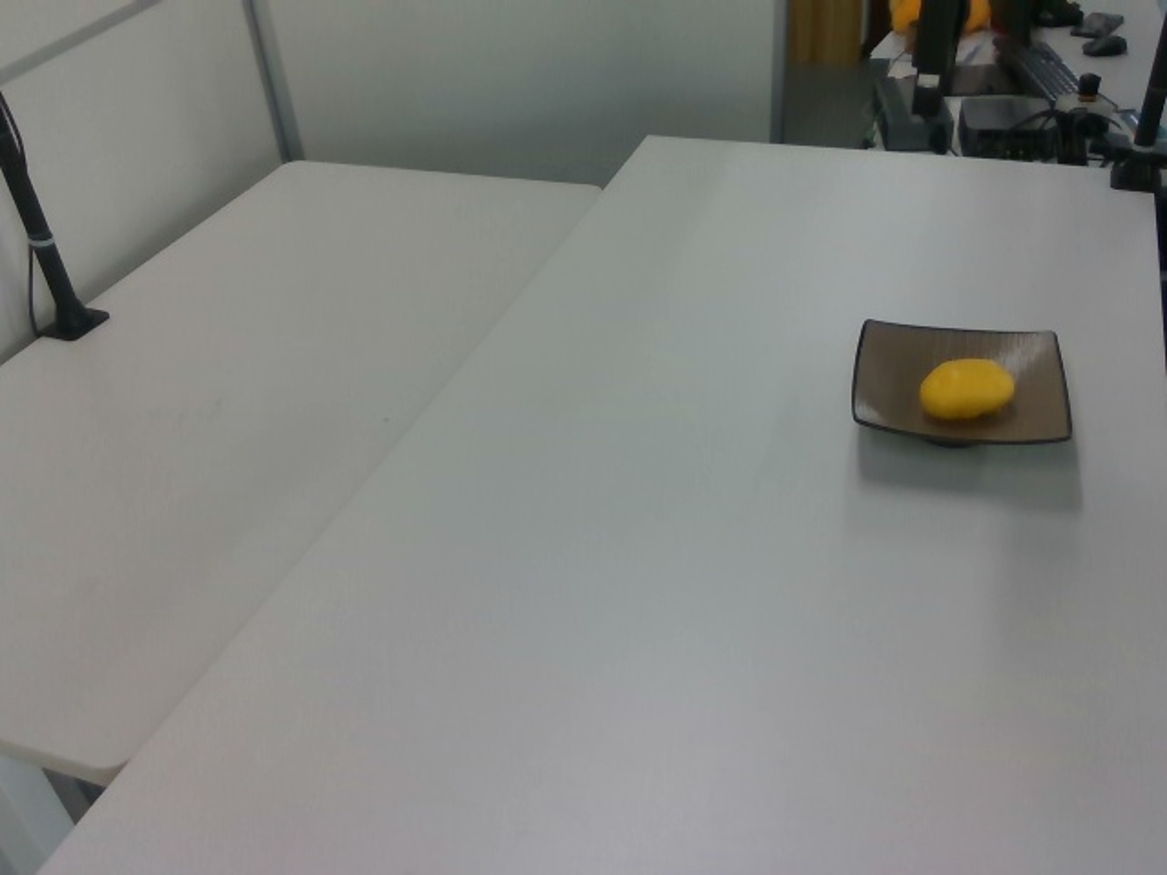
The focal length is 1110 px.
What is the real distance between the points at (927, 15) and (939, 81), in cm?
6.2
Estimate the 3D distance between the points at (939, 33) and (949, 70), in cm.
13.1
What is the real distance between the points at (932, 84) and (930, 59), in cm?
2.9
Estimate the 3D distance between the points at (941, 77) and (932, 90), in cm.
1.2
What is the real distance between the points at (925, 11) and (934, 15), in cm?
0.8
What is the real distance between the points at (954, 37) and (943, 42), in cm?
3.1
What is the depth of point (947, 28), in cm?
86.6
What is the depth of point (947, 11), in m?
0.86
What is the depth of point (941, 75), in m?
0.91
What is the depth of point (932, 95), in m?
0.91
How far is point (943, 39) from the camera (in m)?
0.87
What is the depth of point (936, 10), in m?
0.86
